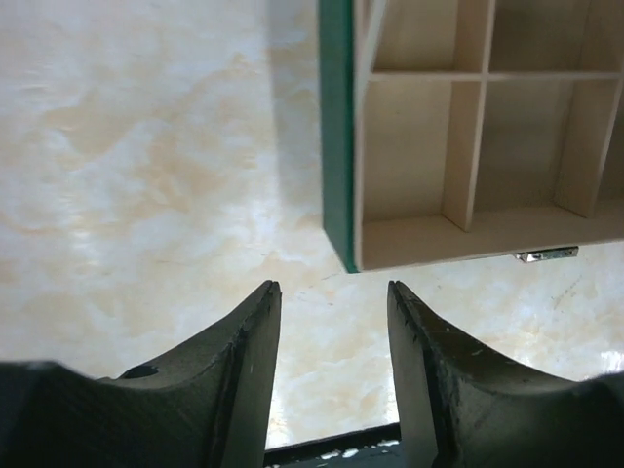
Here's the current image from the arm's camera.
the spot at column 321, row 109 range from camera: 8.9 in.
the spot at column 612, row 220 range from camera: 9.6 in.
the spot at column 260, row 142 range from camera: 9.0 in.
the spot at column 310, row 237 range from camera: 10.0 in.
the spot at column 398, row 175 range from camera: 9.8 in.
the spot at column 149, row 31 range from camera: 7.8 in.
